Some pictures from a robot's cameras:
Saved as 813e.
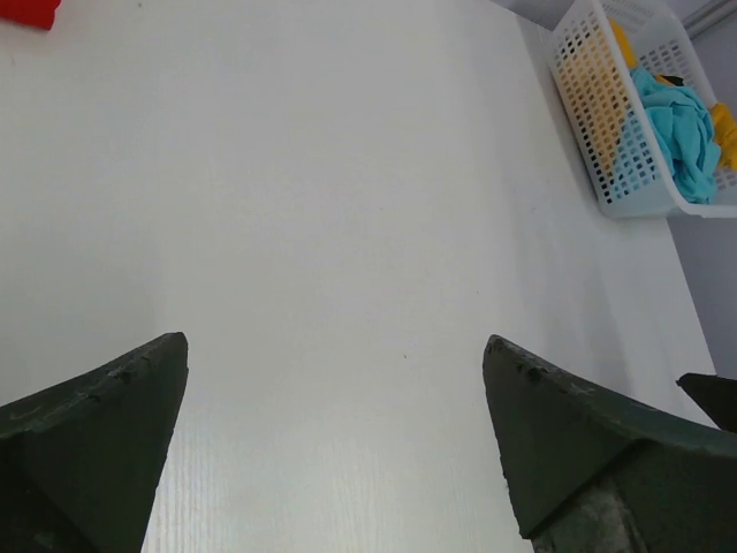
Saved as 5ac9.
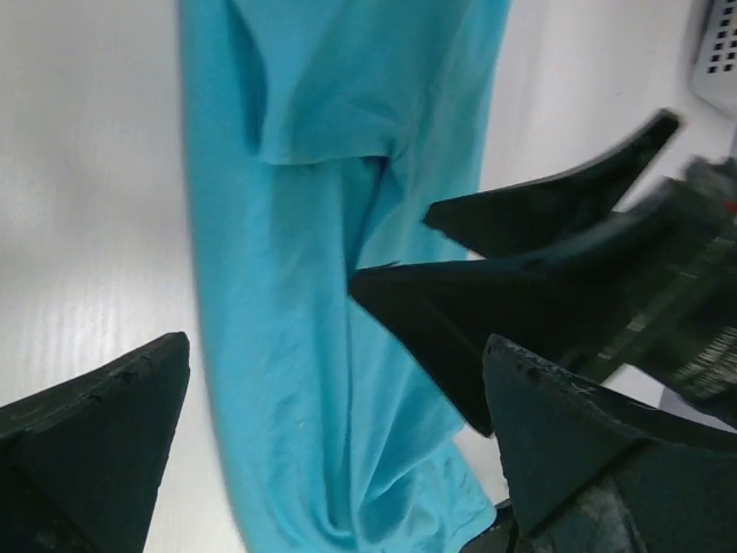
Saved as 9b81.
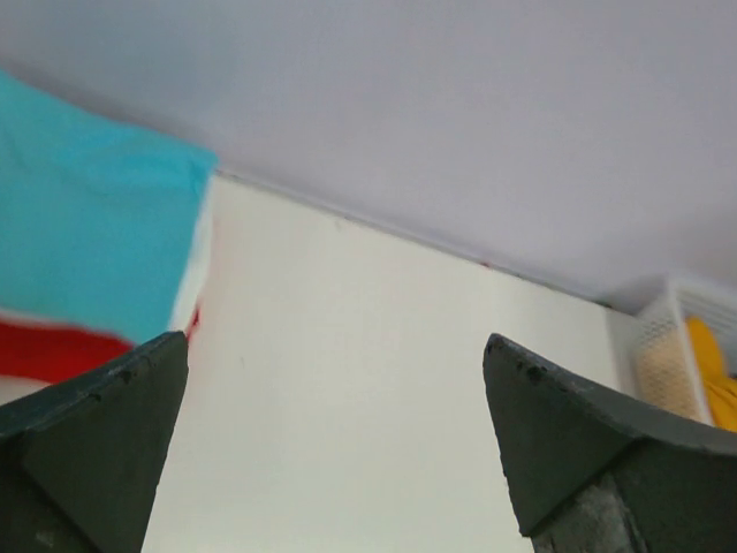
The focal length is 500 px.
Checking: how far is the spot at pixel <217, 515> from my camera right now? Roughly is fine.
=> Approximately 17 inches.
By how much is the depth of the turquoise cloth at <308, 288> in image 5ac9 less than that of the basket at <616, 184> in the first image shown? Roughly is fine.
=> 15 inches.
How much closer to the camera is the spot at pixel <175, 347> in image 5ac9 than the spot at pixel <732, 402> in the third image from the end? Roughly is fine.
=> 10 inches.
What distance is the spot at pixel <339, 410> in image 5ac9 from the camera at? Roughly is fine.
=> Approximately 12 inches.
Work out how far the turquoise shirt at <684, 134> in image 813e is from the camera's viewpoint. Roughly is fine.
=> Approximately 26 inches.
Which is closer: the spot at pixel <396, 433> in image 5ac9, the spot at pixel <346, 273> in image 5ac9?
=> The spot at pixel <346, 273> in image 5ac9.
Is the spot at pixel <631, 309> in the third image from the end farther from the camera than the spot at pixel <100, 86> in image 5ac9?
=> Yep.
